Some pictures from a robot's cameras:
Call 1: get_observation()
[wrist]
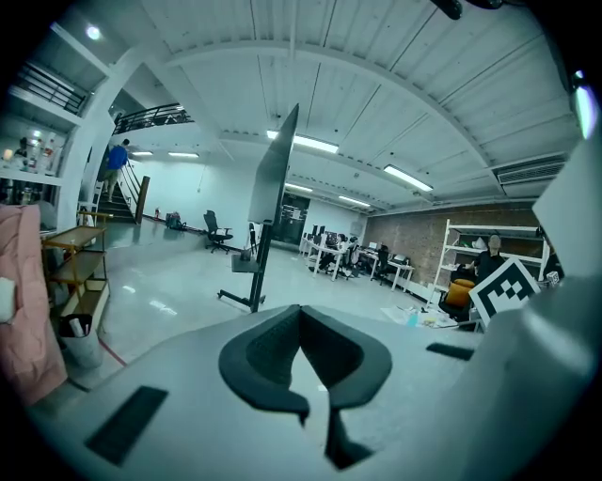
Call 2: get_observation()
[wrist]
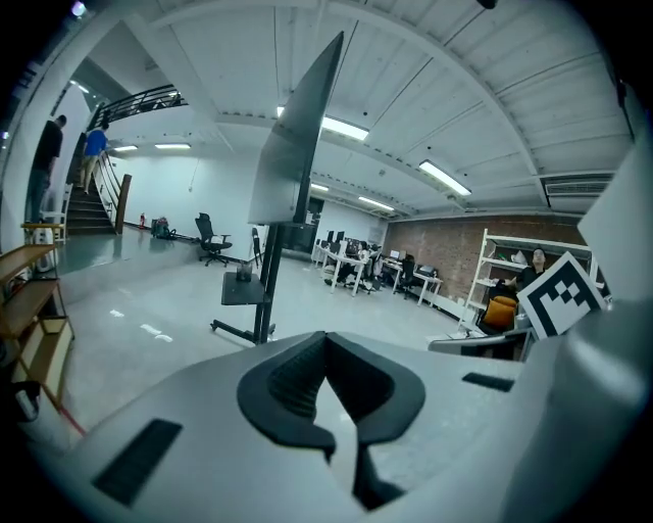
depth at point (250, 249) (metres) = 3.58
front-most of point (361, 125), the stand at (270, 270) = stand at (270, 270)
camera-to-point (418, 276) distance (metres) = 3.72
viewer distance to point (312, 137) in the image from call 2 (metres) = 0.28
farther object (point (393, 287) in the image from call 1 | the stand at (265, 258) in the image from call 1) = point (393, 287) in the image from call 1
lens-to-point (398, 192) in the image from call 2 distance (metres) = 4.08
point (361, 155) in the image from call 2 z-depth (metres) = 2.48
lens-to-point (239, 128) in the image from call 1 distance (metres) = 2.44
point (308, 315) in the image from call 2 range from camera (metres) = 1.95
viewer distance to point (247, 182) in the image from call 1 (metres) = 3.96
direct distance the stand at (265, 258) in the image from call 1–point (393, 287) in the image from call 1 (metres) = 3.91
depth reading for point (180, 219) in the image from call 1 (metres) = 3.43
